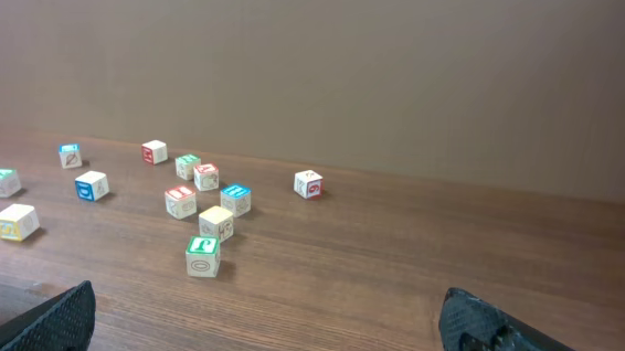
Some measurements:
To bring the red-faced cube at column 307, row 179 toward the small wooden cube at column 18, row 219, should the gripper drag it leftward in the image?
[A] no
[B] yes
B
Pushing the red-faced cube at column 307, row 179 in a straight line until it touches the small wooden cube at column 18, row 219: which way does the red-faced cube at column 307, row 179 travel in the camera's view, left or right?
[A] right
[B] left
B
